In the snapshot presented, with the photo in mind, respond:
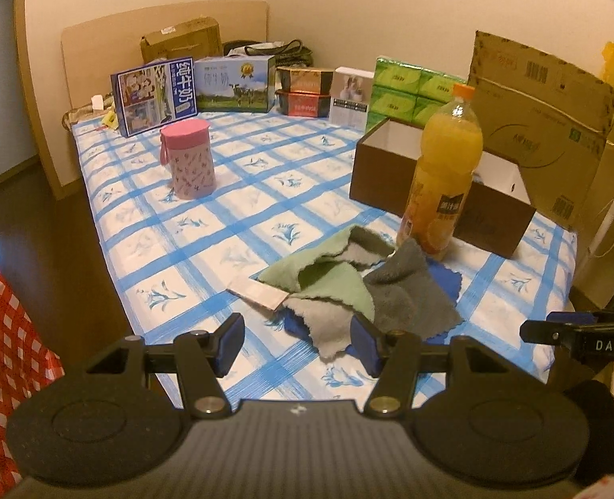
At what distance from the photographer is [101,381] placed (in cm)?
5.8

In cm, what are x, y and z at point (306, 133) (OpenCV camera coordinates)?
(0.0, -34.3, 83.4)

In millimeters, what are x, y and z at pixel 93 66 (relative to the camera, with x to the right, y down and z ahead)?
(-1132, -981, 1054)

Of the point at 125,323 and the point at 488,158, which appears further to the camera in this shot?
the point at 125,323

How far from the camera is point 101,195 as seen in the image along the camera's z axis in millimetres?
553

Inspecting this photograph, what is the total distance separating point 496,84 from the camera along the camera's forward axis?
0.553 metres

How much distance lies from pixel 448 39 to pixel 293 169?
1.048 meters

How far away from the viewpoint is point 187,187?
53.0 centimetres

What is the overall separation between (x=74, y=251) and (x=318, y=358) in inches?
55.00

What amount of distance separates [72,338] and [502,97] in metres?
1.557

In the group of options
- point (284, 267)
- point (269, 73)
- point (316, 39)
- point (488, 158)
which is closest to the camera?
point (284, 267)

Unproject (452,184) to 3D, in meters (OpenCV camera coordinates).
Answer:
(0.196, -0.087, 0.362)

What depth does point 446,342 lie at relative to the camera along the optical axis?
342 millimetres

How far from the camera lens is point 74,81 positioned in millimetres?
1028

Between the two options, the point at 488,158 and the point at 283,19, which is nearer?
the point at 488,158

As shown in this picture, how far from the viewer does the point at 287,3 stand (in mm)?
1443

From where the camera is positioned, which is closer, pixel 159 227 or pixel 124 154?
pixel 159 227

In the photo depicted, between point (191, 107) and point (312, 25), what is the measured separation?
1.078m

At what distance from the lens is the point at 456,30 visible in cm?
91.5

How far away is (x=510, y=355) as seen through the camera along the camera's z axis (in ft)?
1.048

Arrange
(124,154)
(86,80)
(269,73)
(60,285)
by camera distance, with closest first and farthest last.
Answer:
1. (124,154)
2. (269,73)
3. (60,285)
4. (86,80)

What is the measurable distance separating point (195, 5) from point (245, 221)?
1690 mm

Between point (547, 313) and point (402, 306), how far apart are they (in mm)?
287
